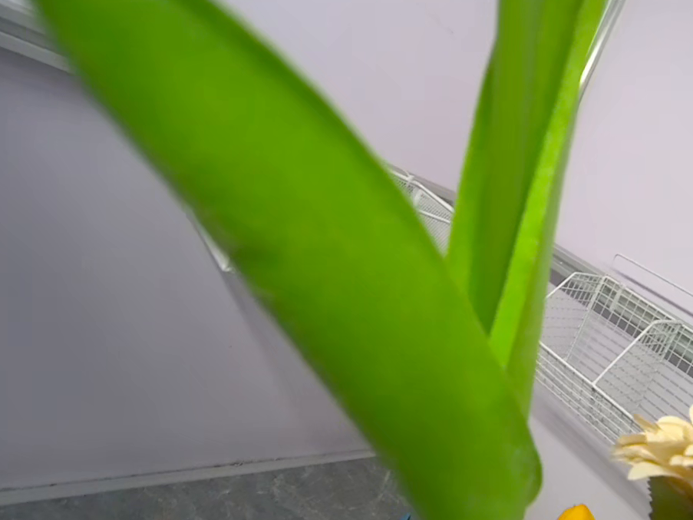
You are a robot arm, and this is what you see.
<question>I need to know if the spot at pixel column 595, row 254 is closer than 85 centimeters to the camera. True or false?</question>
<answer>True.</answer>
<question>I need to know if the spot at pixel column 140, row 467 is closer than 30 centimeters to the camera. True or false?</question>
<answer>False.</answer>
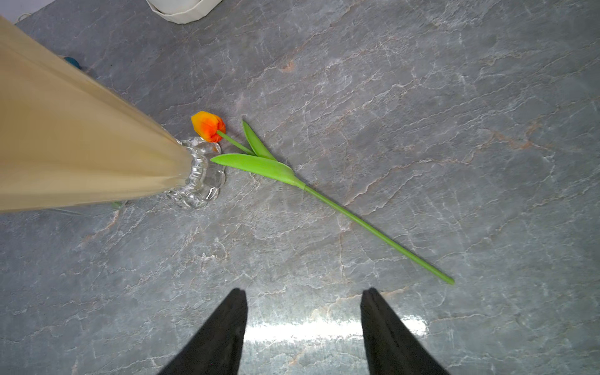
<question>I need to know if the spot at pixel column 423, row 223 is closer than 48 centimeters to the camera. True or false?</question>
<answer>True.</answer>
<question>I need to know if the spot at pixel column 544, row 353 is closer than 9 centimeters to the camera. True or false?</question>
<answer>False.</answer>
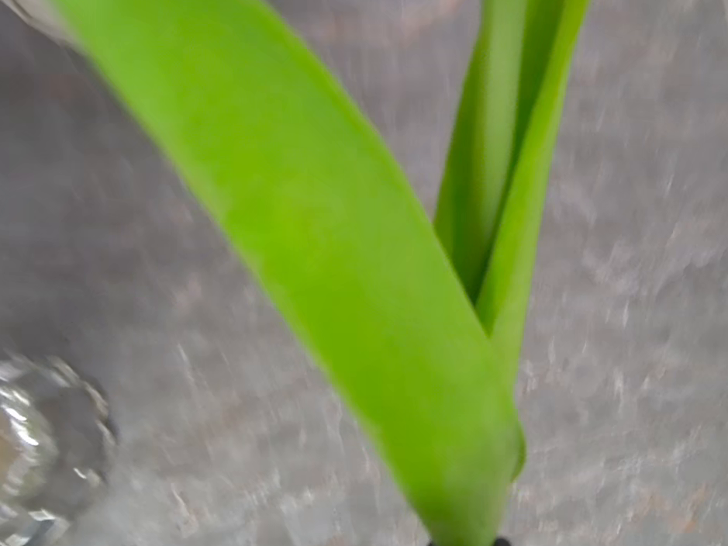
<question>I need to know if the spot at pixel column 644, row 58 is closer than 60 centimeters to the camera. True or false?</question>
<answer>True.</answer>
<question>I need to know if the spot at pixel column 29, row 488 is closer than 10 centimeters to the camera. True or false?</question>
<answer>False.</answer>
